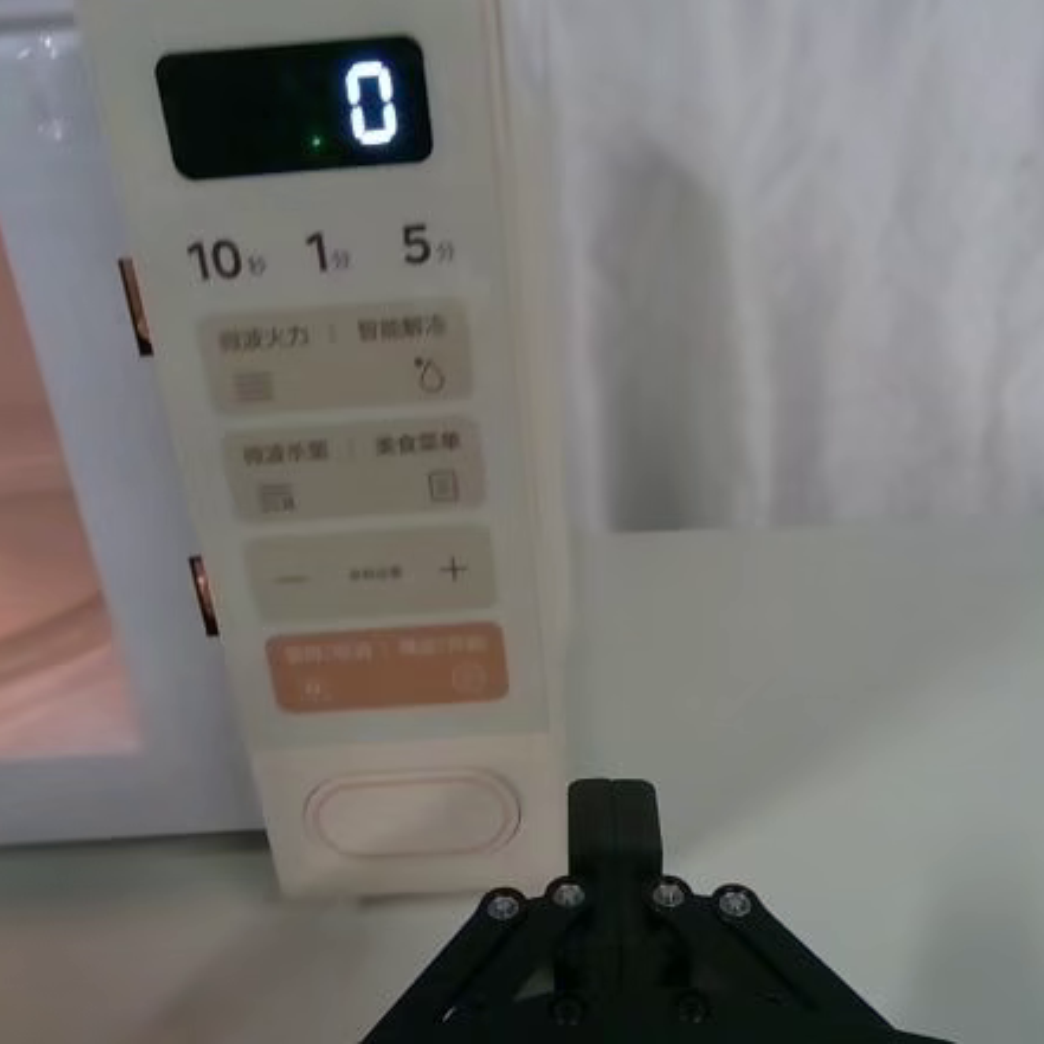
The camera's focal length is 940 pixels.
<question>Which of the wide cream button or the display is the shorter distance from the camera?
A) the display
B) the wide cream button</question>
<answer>A)</answer>
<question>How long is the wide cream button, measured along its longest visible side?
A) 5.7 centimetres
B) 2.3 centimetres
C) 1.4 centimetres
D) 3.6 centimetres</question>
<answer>A)</answer>
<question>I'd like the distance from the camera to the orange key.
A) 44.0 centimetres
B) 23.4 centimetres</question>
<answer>B)</answer>
